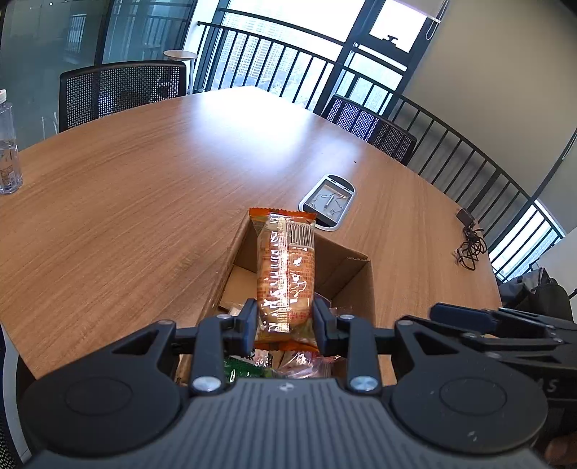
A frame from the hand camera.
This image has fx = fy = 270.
**From the camera, how far is point x=406, y=152?**
Approximately 109.8 cm.

**how far is it point x=170, y=408 to point x=164, y=140**
Approximately 59.5 cm.

**How far is point x=285, y=337 from me, looking through this camera?**
Approximately 14.3 cm.

**Could you check if point x=382, y=210 is closer to the camera than 30 cm? (Y/N)**
N.

**how far apart point x=290, y=279 and point x=382, y=210**
Approximately 54.9 cm.

**Of point x=170, y=408 and point x=164, y=140, which one is farther from the camera?**
Point x=164, y=140.

**Which is nearest the camera out of point x=112, y=100 and point x=290, y=279?**
Point x=290, y=279.

